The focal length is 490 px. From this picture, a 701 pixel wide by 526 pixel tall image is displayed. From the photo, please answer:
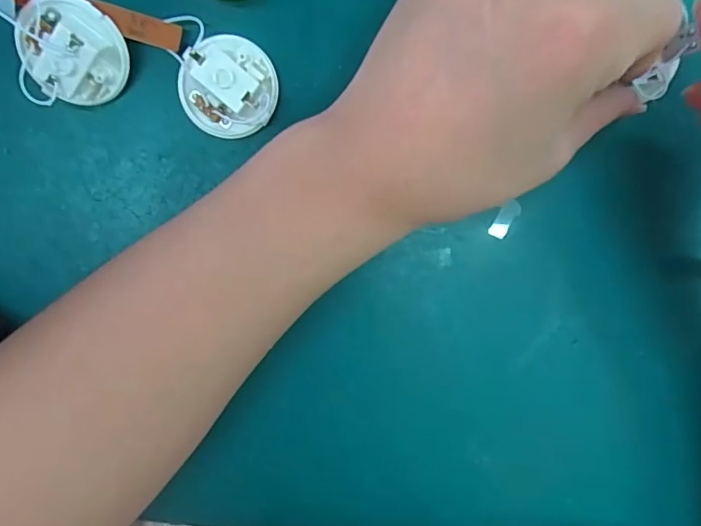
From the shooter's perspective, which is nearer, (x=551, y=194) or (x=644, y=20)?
(x=644, y=20)

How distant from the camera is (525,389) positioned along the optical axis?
0.230 metres

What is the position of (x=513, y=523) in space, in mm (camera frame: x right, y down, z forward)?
(80, 127, 241)

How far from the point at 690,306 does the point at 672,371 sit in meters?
0.032

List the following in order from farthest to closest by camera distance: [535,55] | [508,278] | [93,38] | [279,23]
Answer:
1. [508,278]
2. [279,23]
3. [93,38]
4. [535,55]

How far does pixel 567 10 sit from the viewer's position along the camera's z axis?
0.410 feet

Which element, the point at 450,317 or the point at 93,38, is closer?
the point at 93,38

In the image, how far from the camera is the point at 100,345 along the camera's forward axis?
0.544ft

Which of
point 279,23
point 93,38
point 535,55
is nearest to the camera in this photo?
point 535,55

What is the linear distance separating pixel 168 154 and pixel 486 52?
0.132 m

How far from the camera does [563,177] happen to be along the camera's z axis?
0.217 meters

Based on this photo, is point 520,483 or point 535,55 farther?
point 520,483

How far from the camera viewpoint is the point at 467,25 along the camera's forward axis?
138mm

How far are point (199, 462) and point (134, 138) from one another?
5.38 inches

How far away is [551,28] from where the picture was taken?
127 millimetres

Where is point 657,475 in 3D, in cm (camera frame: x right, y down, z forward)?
(14.7, 10.2, 23.7)

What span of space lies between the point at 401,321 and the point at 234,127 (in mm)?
110

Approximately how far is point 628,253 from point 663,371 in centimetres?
5.9

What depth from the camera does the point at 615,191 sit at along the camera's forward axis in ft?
0.719

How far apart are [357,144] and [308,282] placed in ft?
0.174

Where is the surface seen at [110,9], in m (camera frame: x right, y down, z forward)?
(-0.089, -0.094, 0.183)

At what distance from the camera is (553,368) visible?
231mm

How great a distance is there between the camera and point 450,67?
5.68 inches
